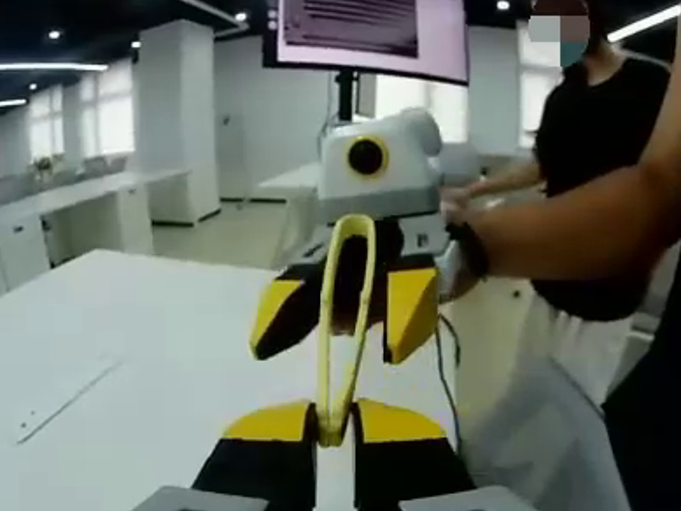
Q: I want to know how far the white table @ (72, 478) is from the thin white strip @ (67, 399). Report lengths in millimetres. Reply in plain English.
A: The vector from the white table @ (72, 478) to the thin white strip @ (67, 399) has a length of 180 millimetres.
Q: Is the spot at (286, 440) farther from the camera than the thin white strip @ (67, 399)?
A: Nope
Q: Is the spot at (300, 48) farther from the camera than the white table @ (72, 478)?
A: Yep
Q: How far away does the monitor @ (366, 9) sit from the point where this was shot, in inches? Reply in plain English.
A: Seen from the camera, the monitor @ (366, 9) lies at a depth of 32.2 inches.
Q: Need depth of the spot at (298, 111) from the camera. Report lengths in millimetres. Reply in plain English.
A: Relative to the camera, the spot at (298, 111) sits at a depth of 4573 millimetres.
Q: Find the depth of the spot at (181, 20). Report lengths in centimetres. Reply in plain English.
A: The estimated depth of the spot at (181, 20) from the camera is 353.3 centimetres.
